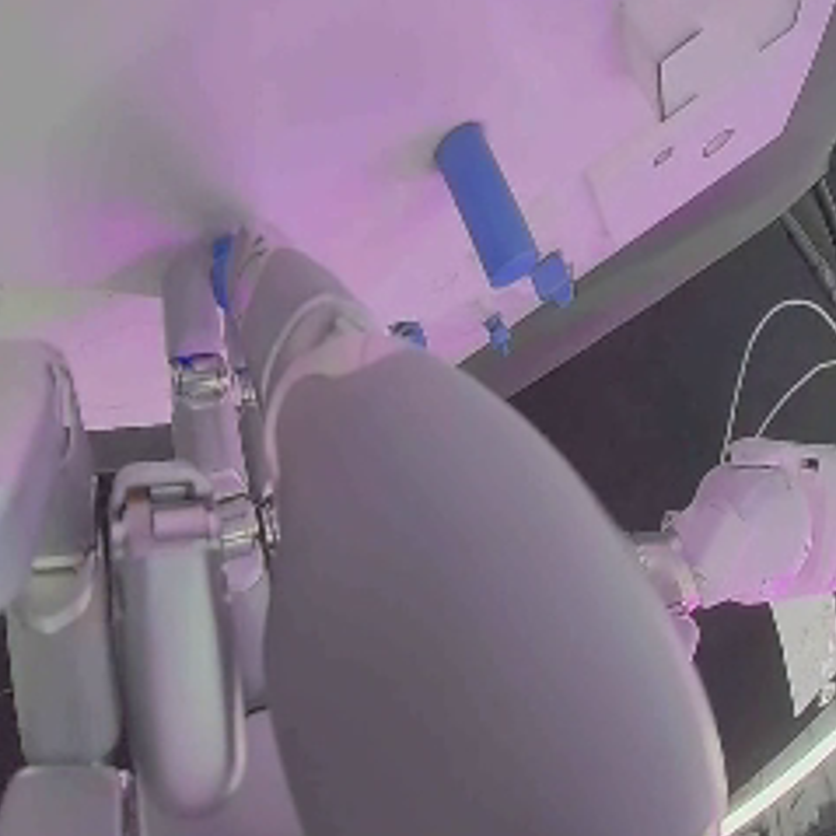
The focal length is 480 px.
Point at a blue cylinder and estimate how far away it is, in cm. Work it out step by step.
Position in the image: (498, 229)
Edges: (454, 131), (519, 279)
Size in the image = √((519 − 454)² + (279 − 131)²) = 162 px
Actual size ≈ 4.2 cm
Depth = focal length × actual size ÷ size in the image = 480 × 4.2 ÷ 162 = 12.4 cm
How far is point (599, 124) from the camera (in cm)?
17.1
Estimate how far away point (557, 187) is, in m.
0.205
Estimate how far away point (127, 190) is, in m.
0.108
